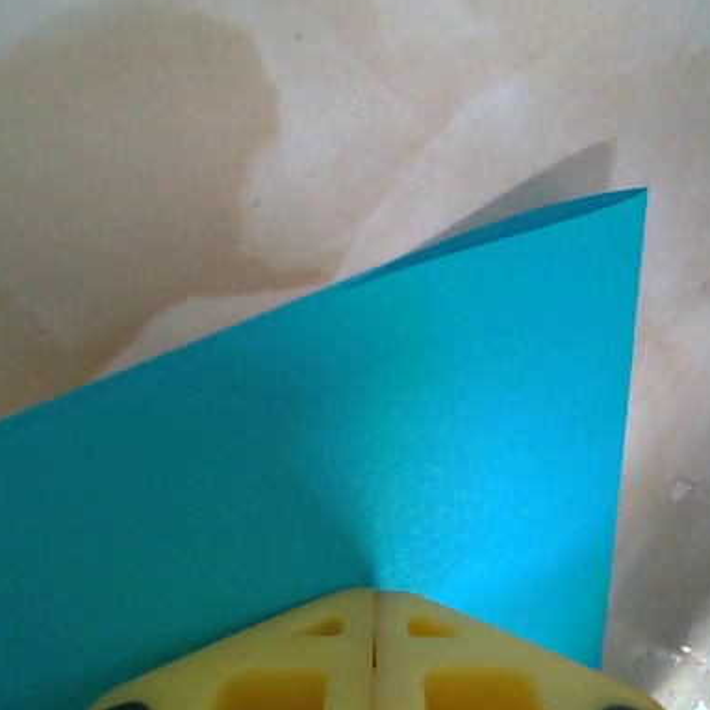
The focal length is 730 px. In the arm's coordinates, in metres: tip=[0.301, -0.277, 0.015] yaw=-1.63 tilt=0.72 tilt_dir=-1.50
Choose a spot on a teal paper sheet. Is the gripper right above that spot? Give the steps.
Teal paper sheet: pixel (410, 429)
Spot straight below the gripper: (368, 623)
Error right in the image ≈ 0.004 m
Error up in the image ≈ 0.028 m
Image right, in the arm's axes = (cos(yaw), sin(yaw)) = (cos(-1.63), sin(-1.63)) = (-0.059, -0.998)
Image up, in the arm's axes = (-sin(yaw), cos(yaw)) = (0.998, -0.059)
Move = error right · image right + error up · image up = 0.004 · (-0.059, -0.998) + 0.028 · (0.998, -0.059) = (0.028, -0.006) m
Target = tip + move = (0.301, -0.277) + (0.028, -0.006) = (0.329, -0.283) m
Length of the move = √(0.028² + (-0.006)²) = 0.029 m
Lined up (within 0.02 m)? 0.029 ≥ 0.02, so no
